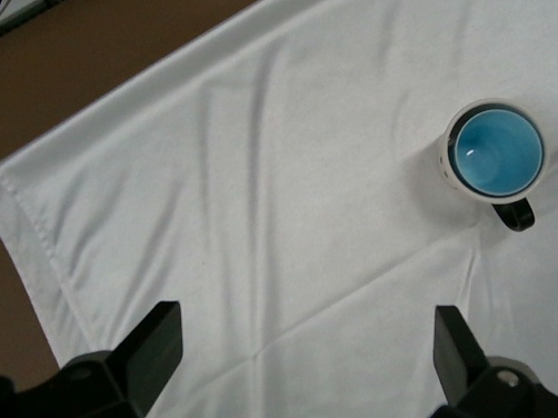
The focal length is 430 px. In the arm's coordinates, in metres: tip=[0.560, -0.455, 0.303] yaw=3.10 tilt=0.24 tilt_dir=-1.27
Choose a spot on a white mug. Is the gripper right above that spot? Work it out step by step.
White mug: at (452, 160)
Going straight down, the gripper lands at: (351, 256)
Error right in the image ~ 0.098 m
Error up in the image ~ 0.090 m
Image right, in the arm's axes = (cos(yaw), sin(yaw)) = (cos(3.10), sin(3.10)) = (-0.999, 0.042)
Image up, in the arm's axes = (-sin(yaw), cos(yaw)) = (-0.042, -0.999)
Move = error right * image right + error up * image up = 0.098 * (-0.999, 0.042) + 0.090 * (-0.042, -0.999) = (-0.102, -0.086) m
New position = tip + move = (0.560, -0.455) + (-0.102, -0.086) = (0.458, -0.541) m
Distance to move = sqrt((-0.102)**2 + (-0.086)**2) = 0.133 m
Lined up (within 0.02 m)? 0.133 >= 0.02, so no
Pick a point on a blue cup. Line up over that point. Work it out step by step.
Blue cup: at (500, 152)
Going straight down, the gripper lands at: (351, 256)
Error right in the image ~ 0.159 m
Error up in the image ~ 0.106 m
Image right, in the arm's axes = (cos(yaw), sin(yaw)) = (cos(3.10), sin(3.10)) = (-0.999, 0.042)
Image up, in the arm's axes = (-sin(yaw), cos(yaw)) = (-0.042, -0.999)
Move = error right * image right + error up * image up = 0.159 * (-0.999, 0.042) + 0.106 * (-0.042, -0.999) = (-0.163, -0.099) m
New position = tip + move = (0.560, -0.455) + (-0.163, -0.099) = (0.397, -0.554) m
Distance to move = sqrt((-0.163)**2 + (-0.099)**2) = 0.191 m
Lined up before the move (within 0.02 m)? 0.191 >= 0.02, so no
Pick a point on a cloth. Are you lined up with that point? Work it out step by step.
Cloth: at (288, 168)
Going straight down, the gripper lands at: (351, 256)
Error right in the image ~ -0.068 m
Error up in the image ~ 0.098 m
Image right, in the arm's axes = (cos(yaw), sin(yaw)) = (cos(3.10), sin(3.10)) = (-0.999, 0.042)
Image up, in the arm's axes = (-sin(yaw), cos(yaw)) = (-0.042, -0.999)
Move = error right * image right + error up * image up = -0.068 * (-0.999, 0.042) + 0.098 * (-0.042, -0.999) = (0.064, -0.101) m
New position = tip + move = (0.560, -0.455) + (0.064, -0.101) = (0.624, -0.556) m
Distance to move = sqrt(0.064**2 + (-0.101)**2) = 0.120 m
Lined up (within 0.02 m)? 0.120 >= 0.02, so no
